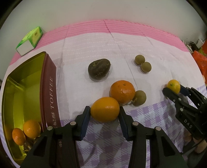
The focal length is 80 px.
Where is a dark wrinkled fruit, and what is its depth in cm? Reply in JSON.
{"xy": [99, 70], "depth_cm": 12.7}
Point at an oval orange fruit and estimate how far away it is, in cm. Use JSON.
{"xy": [105, 109], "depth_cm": 9.7}
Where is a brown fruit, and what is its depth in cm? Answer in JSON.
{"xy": [140, 98], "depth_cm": 11.6}
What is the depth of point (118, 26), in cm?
25.2
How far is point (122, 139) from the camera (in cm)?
10.7
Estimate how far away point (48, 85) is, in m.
0.112
